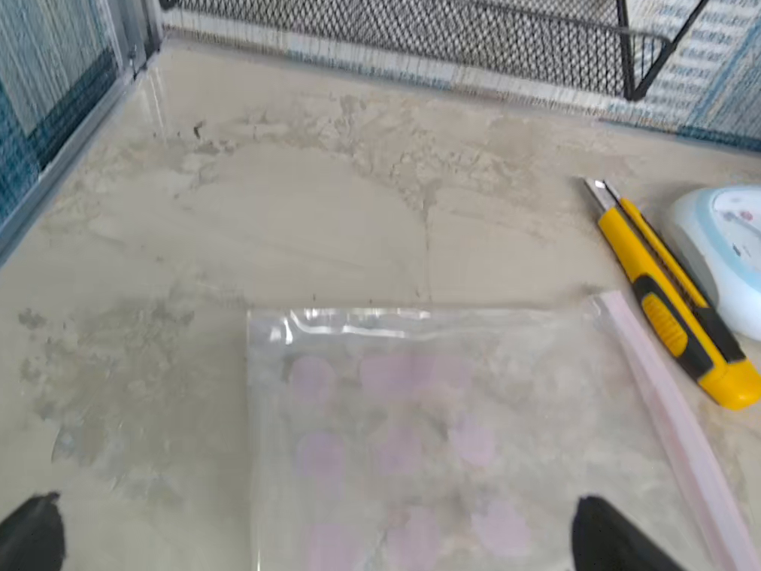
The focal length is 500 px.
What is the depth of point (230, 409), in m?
0.263
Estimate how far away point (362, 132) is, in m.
0.405
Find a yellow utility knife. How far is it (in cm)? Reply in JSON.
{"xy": [693, 333], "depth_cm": 28.7}
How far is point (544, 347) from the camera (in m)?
0.295
